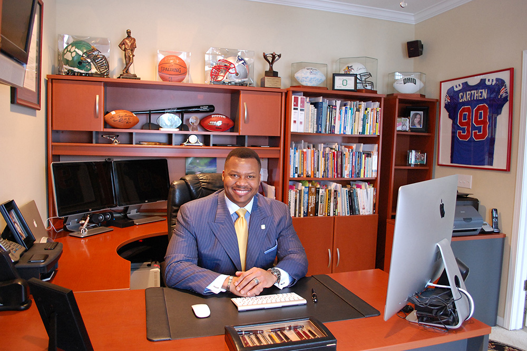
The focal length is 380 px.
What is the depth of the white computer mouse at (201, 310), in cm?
136.8
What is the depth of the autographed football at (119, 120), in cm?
308.0
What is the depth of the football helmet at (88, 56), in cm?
298.0
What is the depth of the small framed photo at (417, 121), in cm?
380.5
